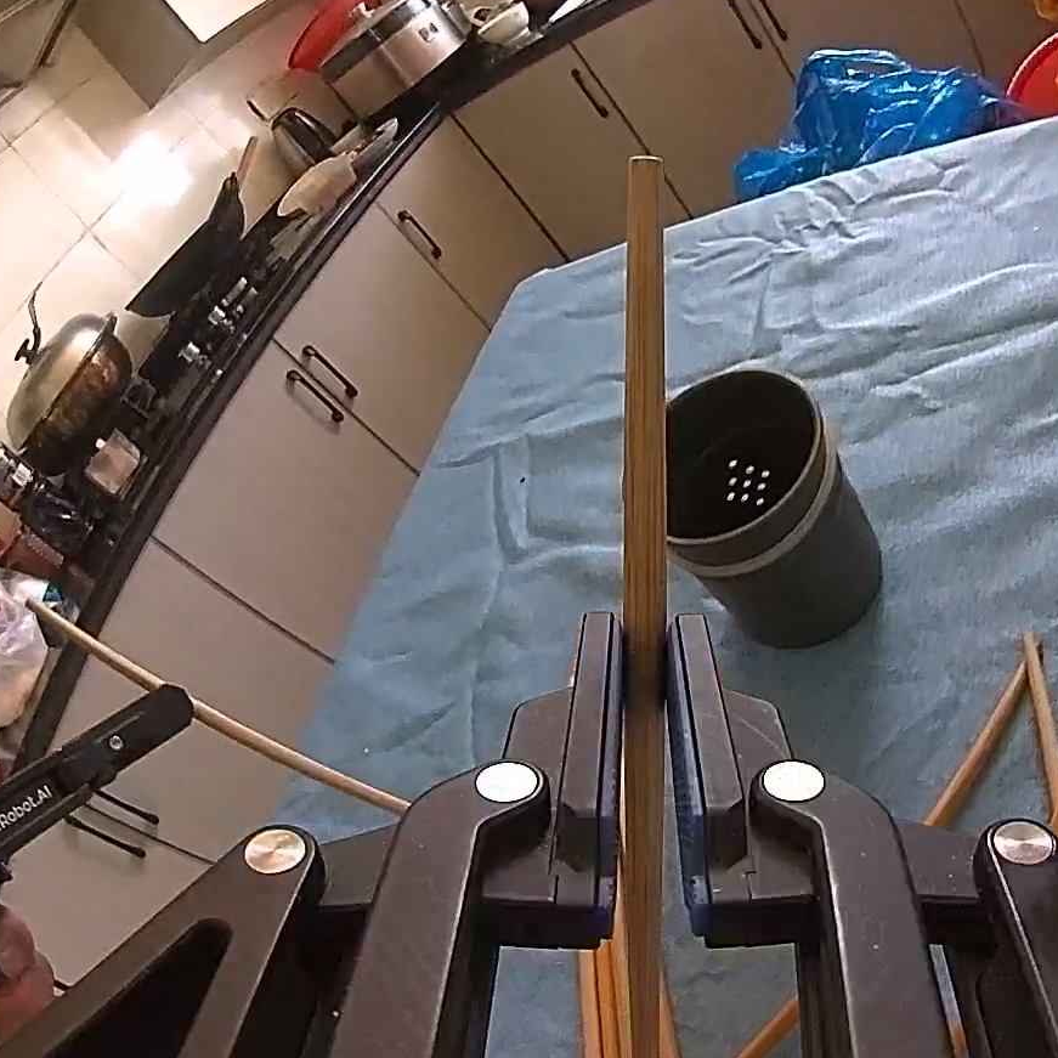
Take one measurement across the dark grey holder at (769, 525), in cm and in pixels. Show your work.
Actual size ≈ 12.2 cm
Opposite edges: (703, 382), (815, 643)
Size in the image = √((815 − 703)² + (643 − 382)²) = 284 px
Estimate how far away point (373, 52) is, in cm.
144.0
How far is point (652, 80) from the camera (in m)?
1.413
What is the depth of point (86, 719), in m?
0.748
